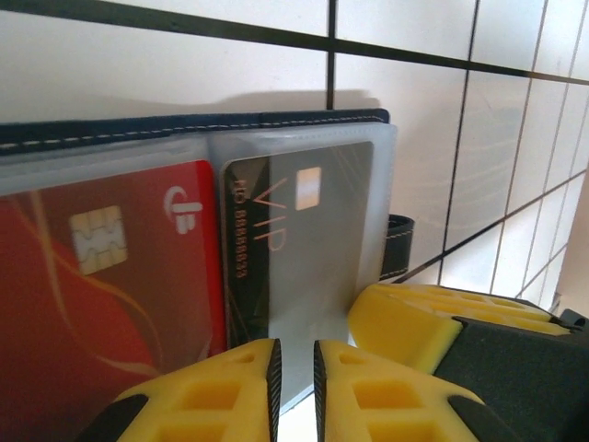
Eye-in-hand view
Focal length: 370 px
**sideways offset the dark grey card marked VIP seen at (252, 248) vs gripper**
It's 11 millimetres left.

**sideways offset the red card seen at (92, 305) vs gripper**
It's 38 millimetres left.

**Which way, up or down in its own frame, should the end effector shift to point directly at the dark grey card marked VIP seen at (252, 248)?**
Move up.

